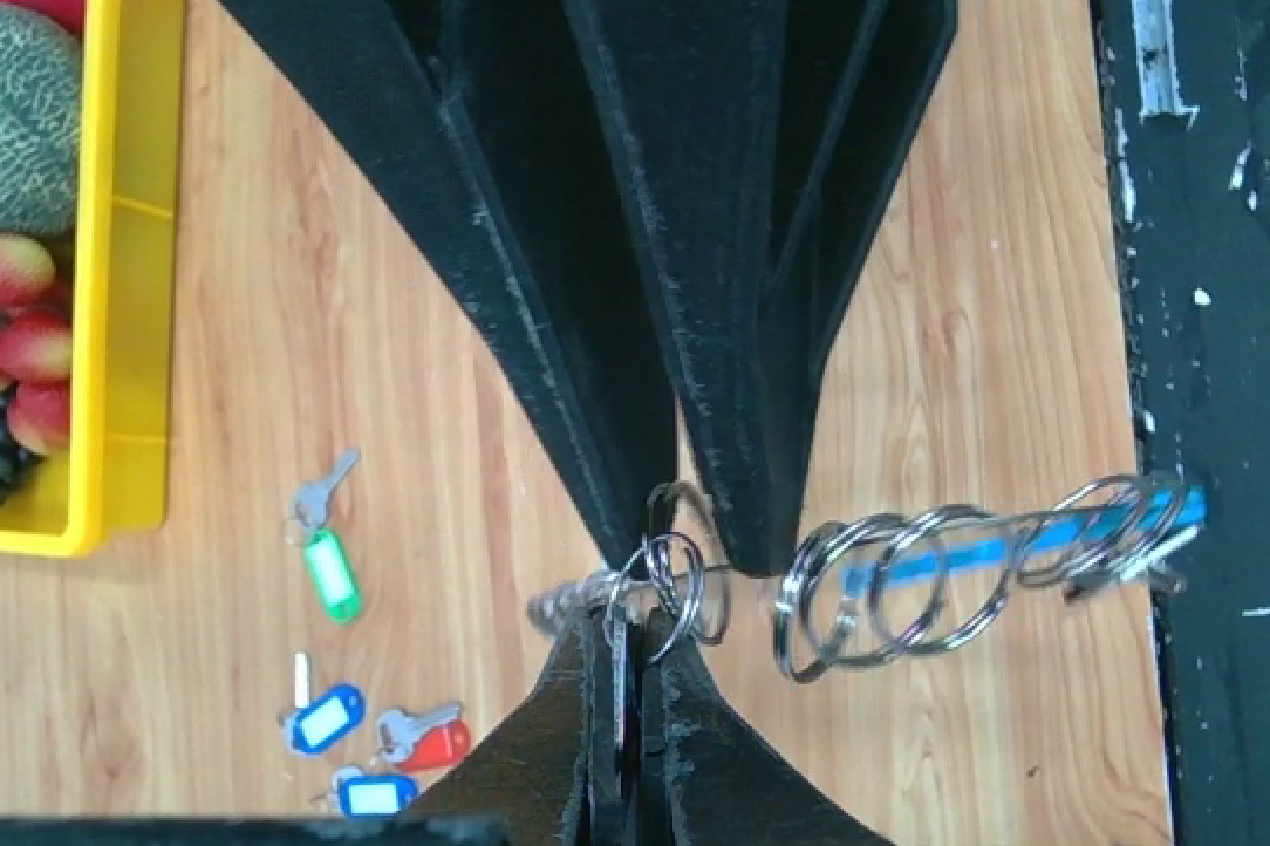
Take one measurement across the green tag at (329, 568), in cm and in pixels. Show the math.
Actual size: about 4.7 cm
Edges: (315, 532), (350, 619)
Apparent size = sqrt((350 - 315)^2 + (619 - 532)^2) = 94 px
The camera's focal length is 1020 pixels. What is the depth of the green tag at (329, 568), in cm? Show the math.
Depth = focal length * actual size / apparent size = 1020 * 4.7 / 94 = 51.0 cm
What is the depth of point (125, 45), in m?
0.521
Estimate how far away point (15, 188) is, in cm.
50.0
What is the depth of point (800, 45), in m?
0.107
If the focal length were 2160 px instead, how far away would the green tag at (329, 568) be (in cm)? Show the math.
Depth = focal length * actual size / apparent size = 2160 * 4.7 / 94 = 108.0 cm
